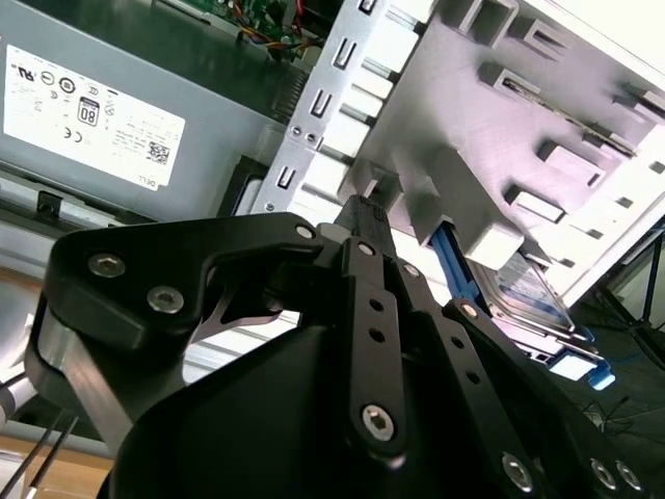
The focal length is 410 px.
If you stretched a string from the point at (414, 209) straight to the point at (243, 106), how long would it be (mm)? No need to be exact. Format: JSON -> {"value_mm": 236}
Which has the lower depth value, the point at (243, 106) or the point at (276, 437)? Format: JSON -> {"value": "point at (276, 437)"}
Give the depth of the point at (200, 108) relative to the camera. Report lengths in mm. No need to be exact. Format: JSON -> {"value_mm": 189}
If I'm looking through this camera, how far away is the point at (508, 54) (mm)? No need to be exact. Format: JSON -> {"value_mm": 316}
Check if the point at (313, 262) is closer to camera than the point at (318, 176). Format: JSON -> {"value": true}
